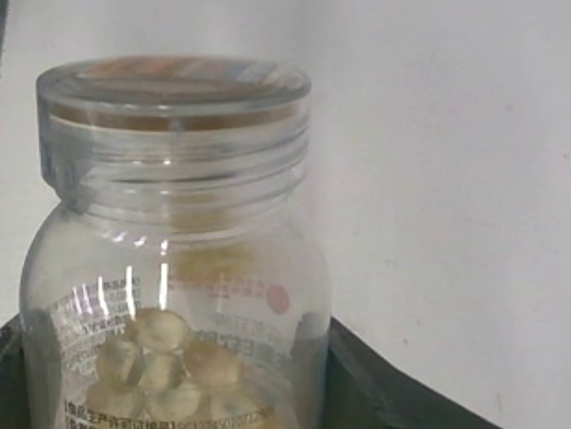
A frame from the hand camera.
**Question:** Guess how far pixel x=419, y=272 is from the lens. Roughly is fine. Answer in a sentence.
**Answer:** It's about 38 centimeters away.

**Question:** please estimate depth for pixel x=505, y=340
Roughly is fine. Tell me briefly.
**Answer:** Roughly 37 centimeters from the viewpoint.

**Question:** Let me know the depth of pixel x=367, y=428. Roughly is fine. Tell me briefly.
**Answer:** Maybe 10 centimeters.

